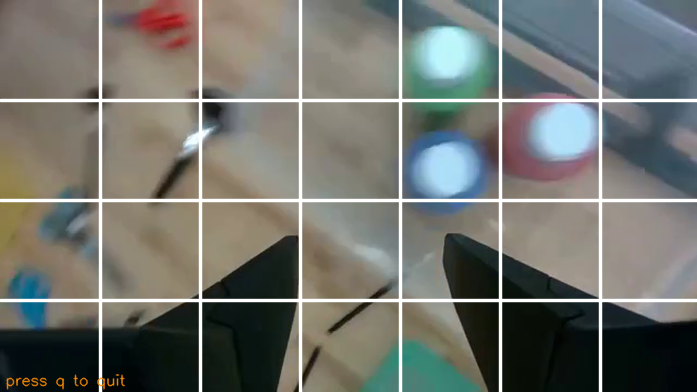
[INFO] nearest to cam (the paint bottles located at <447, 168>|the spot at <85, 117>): the paint bottles located at <447, 168>
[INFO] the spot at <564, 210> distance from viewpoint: 12.4 inches
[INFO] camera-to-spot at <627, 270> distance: 12.0 inches
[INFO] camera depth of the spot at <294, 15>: 14.3 inches
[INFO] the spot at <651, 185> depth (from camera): 11.8 inches
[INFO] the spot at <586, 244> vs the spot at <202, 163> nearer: the spot at <586, 244>
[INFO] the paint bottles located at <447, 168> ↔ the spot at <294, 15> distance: 10.7 inches
